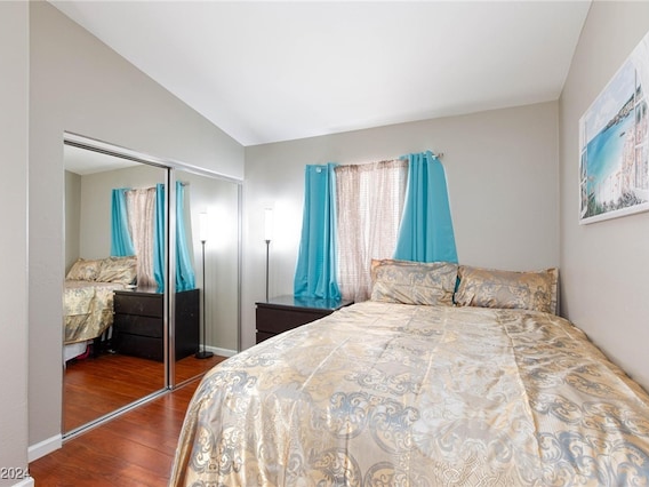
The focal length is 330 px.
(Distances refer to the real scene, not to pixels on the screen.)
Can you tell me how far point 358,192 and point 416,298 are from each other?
1.19 m

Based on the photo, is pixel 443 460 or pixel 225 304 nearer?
pixel 443 460

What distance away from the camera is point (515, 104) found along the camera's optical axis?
8.56ft

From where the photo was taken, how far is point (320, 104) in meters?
2.82

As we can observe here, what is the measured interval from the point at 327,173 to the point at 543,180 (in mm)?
1846

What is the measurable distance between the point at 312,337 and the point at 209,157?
7.84 ft

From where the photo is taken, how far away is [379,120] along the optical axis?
3.01m

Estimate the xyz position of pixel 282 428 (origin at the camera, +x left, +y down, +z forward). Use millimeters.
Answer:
(126, 564, 1008)

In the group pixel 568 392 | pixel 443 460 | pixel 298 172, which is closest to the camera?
pixel 443 460

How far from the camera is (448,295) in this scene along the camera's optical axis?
2522mm

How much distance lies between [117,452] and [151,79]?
2634mm

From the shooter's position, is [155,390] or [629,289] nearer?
[629,289]

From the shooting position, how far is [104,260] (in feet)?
7.90

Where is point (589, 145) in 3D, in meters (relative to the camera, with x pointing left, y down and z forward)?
(-1.38, -0.51, 1.68)

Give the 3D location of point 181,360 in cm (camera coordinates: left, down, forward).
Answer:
(131, 107, 304)

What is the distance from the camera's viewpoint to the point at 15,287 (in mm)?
1606

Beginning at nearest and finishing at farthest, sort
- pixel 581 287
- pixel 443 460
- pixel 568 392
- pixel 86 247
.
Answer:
pixel 443 460 < pixel 568 392 < pixel 581 287 < pixel 86 247

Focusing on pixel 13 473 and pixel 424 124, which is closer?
pixel 13 473

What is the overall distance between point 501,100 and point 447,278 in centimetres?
147

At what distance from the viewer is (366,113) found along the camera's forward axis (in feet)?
9.54

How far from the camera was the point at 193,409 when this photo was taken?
1137mm

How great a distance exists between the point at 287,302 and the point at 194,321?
3.08 feet

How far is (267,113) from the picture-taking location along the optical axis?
3.05m
